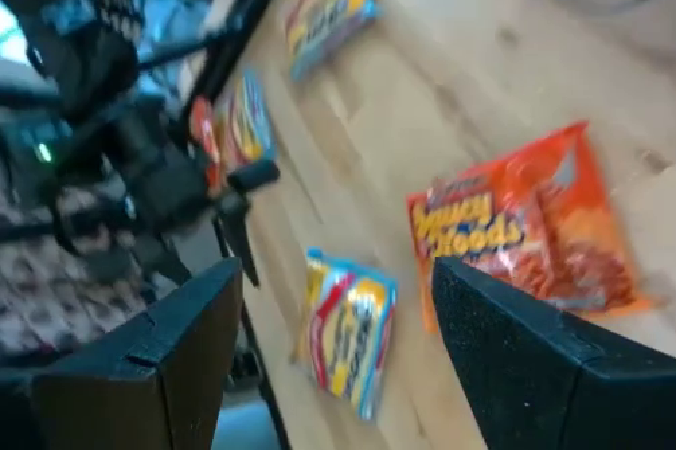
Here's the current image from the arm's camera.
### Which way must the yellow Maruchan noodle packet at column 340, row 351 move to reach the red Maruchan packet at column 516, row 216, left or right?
Right.

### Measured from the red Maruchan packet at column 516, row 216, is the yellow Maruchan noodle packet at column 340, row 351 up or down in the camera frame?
Down.

